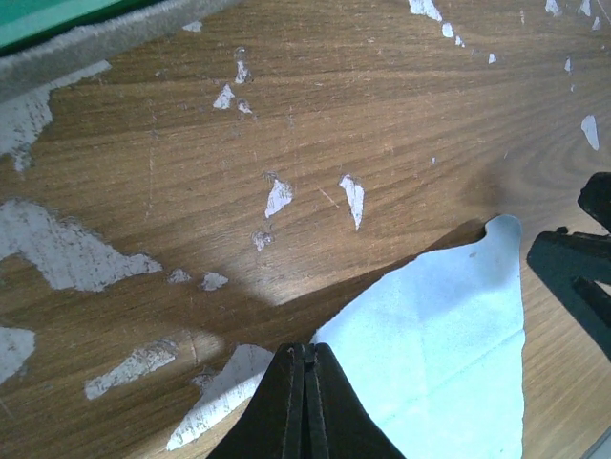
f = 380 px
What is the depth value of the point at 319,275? 0.104 metres
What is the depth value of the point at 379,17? 0.098 metres
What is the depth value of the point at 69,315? 0.074 metres
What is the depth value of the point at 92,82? 0.069 metres
